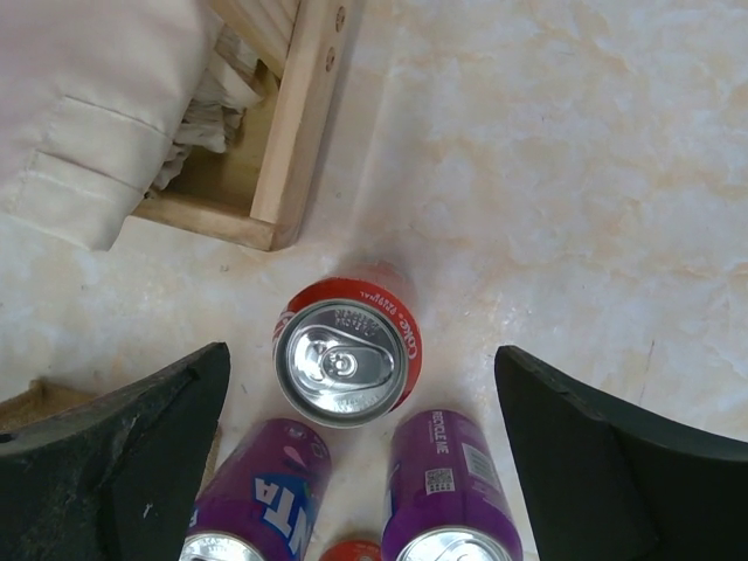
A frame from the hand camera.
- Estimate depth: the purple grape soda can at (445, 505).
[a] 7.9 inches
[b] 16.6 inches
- a
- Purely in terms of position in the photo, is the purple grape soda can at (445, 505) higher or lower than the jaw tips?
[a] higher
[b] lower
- b
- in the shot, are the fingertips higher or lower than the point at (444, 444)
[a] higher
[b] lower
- a
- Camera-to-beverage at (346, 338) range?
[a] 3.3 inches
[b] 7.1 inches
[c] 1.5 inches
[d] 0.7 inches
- b
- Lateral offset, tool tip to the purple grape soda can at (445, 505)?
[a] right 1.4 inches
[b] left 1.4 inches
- a
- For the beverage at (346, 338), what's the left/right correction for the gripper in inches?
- left 0.3 inches
